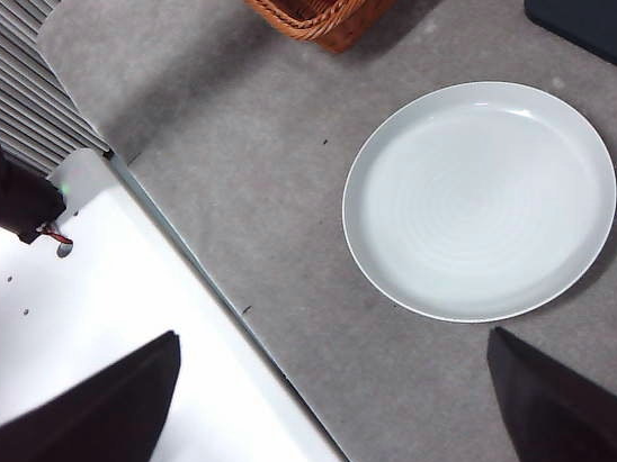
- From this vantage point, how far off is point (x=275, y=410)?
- Approx. 37.1 cm
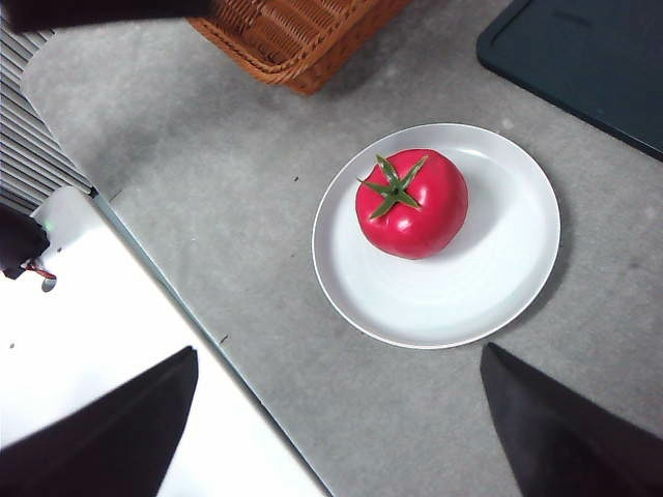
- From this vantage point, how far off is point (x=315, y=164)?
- Approx. 43.5 cm
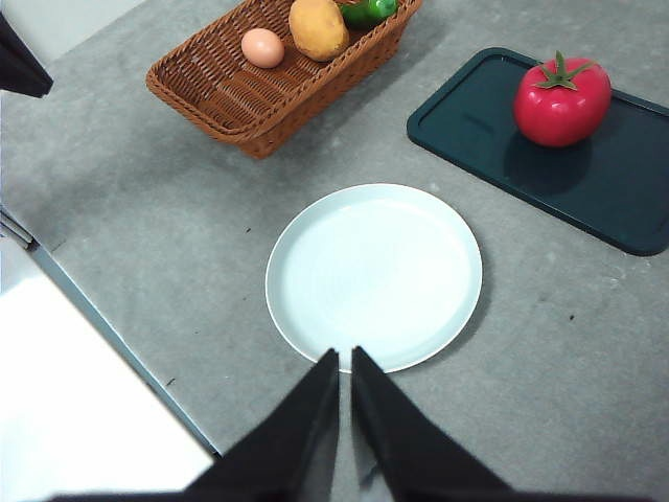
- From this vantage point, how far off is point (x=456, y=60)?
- Approx. 54.8 cm
